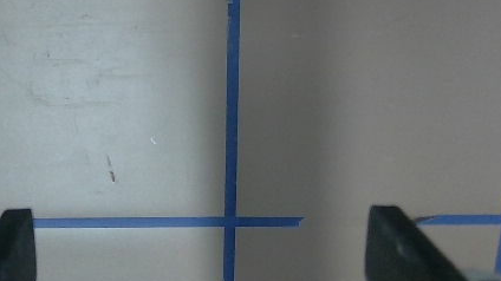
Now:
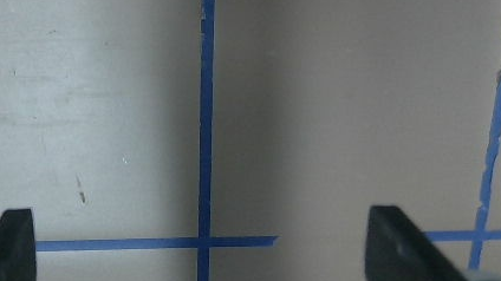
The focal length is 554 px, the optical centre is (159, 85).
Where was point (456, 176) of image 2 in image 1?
[484, 160]
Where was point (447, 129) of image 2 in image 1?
[474, 112]
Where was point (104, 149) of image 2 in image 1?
[133, 129]
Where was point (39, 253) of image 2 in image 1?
[70, 231]
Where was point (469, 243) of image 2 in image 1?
[498, 227]
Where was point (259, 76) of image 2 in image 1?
[284, 59]
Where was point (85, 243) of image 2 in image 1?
[115, 221]
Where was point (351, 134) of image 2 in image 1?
[376, 116]
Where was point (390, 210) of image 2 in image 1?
on the gripper
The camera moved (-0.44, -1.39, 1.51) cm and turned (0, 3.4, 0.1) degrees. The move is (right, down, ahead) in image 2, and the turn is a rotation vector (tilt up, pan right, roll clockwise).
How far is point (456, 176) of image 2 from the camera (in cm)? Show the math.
In image 1: (484, 160)
Lens distortion: small
Corrected for the turn = (484, 160) rotated by (0, -3.4, -0.1) degrees = (441, 157)
Parallax in y = 157 - 176 = -19 px
Pixels from centre = 157 - 85 = 72 px
Depth = (focal length × move down - pixels from centre × move ahead) / parallax = (554 × (-1.39) - 72 × 1.51) / (-19) = (-770.06 - 108.72) / (-19) = -878.78 / (-19) = 46.3 cm
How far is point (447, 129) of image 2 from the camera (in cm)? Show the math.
In image 1: (474, 112)
Lens distortion: small
Corrected for the turn = (474, 112) rotated by (0, -3.4, -0.1) degrees = (432, 111)
Parallax in y = 111 - 129 = -18 px
Pixels from centre = 111 - 85 = 26 px
Depth = (focal length × move down - pixels from centre × move ahead) / parallax = (554 × (-1.39) - 26 × 1.51) / (-18) = (-770.06 - 39.26) / (-18) = -809.32 / (-18) = 45.0 cm
